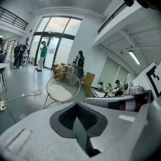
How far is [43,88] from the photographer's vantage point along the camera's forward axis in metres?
1.16

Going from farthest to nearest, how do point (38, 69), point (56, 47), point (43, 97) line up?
point (56, 47), point (38, 69), point (43, 97)

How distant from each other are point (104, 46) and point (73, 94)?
123.61 inches

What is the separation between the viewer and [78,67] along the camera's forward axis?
1806 millimetres

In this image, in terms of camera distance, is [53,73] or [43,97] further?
[53,73]

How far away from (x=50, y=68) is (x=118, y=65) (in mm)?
5047

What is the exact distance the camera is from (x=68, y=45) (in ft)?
8.70

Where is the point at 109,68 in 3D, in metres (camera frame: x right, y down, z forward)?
(2.150, -0.870, 3.167)

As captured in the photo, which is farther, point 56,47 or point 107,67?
point 107,67

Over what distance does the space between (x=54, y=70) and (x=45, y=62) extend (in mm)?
1641

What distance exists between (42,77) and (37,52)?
2568mm

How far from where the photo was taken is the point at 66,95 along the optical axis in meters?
0.65

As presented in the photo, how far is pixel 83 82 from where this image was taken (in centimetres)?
312.3

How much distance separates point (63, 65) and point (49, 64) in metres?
1.45

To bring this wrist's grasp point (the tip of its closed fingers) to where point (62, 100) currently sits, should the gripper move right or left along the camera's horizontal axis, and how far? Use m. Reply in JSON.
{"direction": "left", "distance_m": 0.204}

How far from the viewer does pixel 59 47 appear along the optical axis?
2.61 m

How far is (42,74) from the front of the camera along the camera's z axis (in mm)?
1985

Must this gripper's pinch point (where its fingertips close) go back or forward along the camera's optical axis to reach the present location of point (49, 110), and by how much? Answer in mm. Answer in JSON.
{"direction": "back", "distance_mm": 36}

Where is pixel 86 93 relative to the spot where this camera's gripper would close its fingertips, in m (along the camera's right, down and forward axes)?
(0.270, 0.510, 1.905)

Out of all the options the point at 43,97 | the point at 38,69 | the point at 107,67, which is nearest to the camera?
the point at 43,97

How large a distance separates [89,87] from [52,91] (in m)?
2.40

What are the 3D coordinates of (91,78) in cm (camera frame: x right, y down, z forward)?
(71.4, -15.4, 310.8)

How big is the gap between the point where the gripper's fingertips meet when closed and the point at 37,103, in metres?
1.13

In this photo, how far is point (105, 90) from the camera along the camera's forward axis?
2647mm

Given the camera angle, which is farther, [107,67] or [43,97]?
[107,67]

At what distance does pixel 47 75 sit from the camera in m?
2.06

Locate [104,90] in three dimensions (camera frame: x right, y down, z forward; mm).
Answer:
(1405, 620, 2662)
